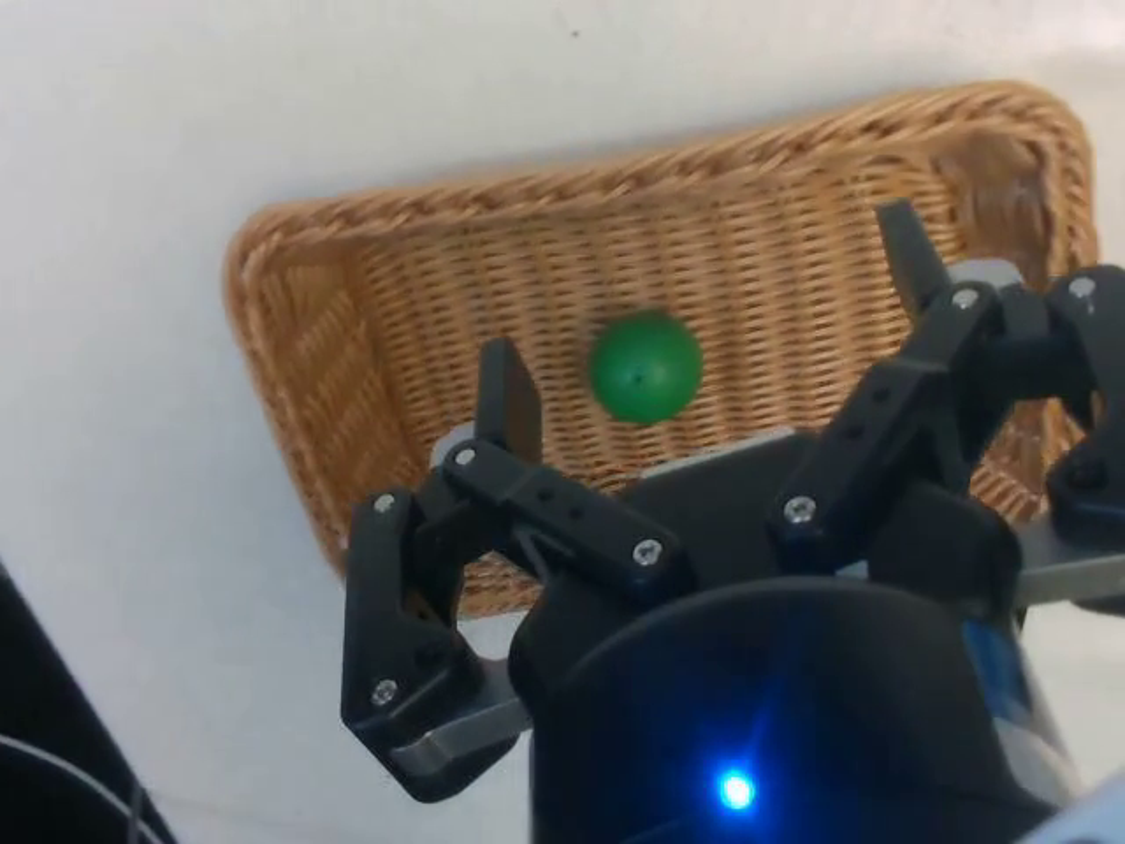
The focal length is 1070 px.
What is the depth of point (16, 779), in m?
0.73
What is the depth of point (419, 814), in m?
0.66
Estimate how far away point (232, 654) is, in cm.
58.4
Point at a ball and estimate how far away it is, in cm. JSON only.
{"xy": [647, 368], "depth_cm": 40.6}
